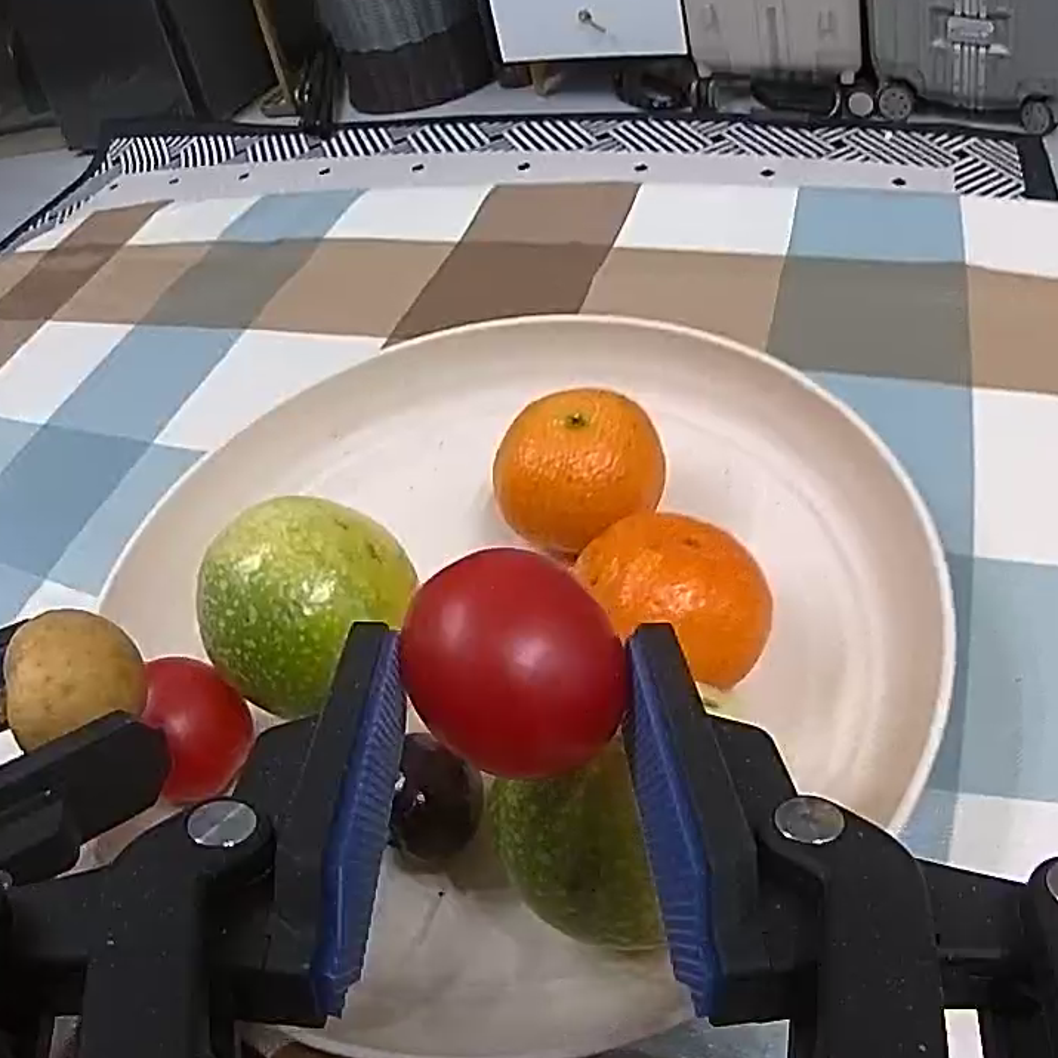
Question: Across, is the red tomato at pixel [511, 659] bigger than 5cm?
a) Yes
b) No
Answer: b

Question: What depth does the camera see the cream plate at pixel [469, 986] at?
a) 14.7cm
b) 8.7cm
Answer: a

